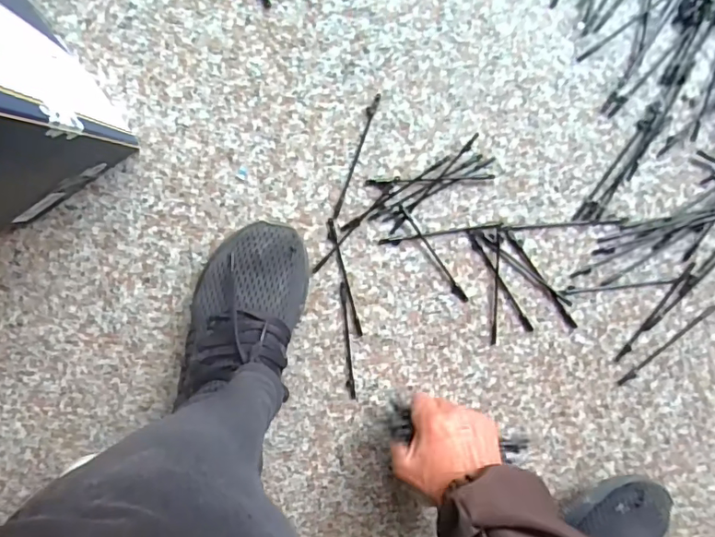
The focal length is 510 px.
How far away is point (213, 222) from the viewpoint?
47.1 centimetres

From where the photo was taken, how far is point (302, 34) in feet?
1.475

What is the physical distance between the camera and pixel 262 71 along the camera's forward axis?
0.451 metres

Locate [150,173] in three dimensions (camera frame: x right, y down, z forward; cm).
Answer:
(-19.0, -8.7, 45.6)

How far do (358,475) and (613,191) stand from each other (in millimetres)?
367

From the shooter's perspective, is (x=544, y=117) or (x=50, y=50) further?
(x=544, y=117)

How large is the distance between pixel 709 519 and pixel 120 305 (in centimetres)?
63.5

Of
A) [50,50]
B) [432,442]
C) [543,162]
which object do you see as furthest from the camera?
[543,162]

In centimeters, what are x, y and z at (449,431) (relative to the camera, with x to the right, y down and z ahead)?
(7.7, 13.8, 44.6)

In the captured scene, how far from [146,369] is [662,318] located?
504 millimetres

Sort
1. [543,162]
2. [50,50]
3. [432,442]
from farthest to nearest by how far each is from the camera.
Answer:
[543,162] → [432,442] → [50,50]

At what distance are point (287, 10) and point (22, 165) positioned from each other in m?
0.255

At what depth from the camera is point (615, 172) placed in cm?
49.5

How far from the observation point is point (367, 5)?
451 millimetres

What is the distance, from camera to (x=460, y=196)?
48.8 centimetres

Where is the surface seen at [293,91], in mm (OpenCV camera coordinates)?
(-58, -158, 457)

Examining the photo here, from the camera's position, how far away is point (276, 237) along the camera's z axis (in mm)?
446

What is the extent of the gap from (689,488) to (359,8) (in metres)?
0.572

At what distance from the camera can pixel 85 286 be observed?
0.468 meters

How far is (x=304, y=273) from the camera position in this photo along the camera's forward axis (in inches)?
18.33

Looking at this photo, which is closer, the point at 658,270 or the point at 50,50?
the point at 50,50

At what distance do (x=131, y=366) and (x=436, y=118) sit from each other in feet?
1.223
